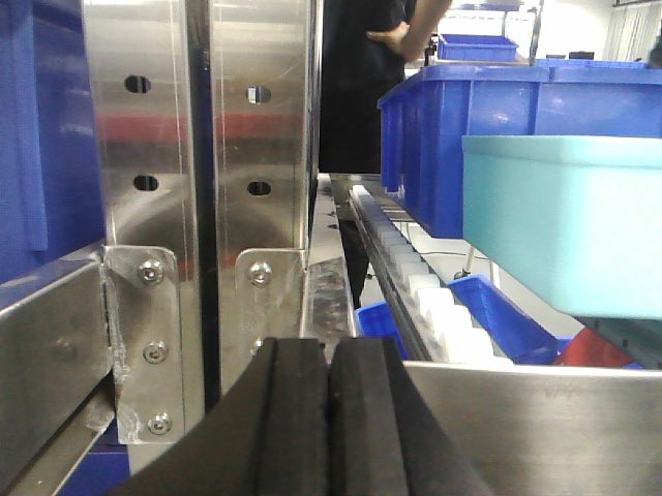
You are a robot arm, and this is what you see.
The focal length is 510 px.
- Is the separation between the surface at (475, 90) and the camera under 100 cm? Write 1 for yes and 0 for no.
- 1
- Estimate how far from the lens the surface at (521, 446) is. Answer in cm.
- 20.1 cm.
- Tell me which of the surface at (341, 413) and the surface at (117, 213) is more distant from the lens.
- The surface at (117, 213).
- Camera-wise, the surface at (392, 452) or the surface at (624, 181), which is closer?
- The surface at (392, 452).
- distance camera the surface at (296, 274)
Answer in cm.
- 29.8 cm.
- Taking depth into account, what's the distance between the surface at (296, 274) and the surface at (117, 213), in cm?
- 10.3 cm.
